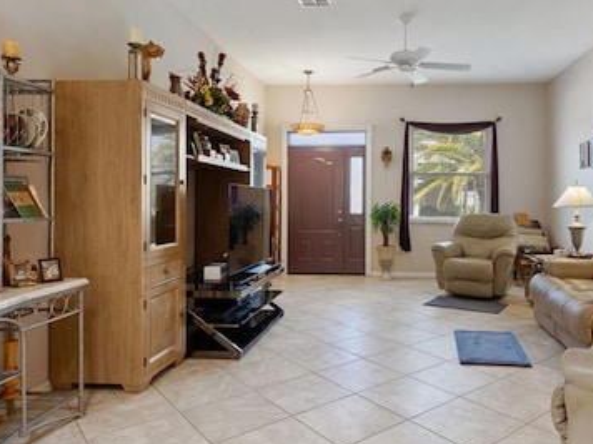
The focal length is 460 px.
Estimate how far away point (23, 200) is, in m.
2.424
